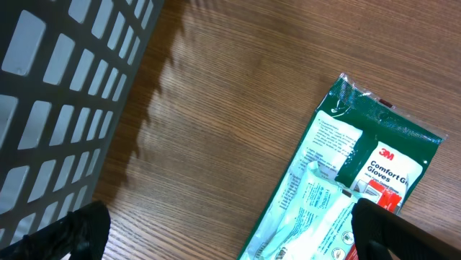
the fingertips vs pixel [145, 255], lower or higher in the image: higher
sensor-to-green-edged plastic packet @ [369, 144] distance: 25.3 centimeters
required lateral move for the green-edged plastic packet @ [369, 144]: right
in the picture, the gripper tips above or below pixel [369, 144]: below
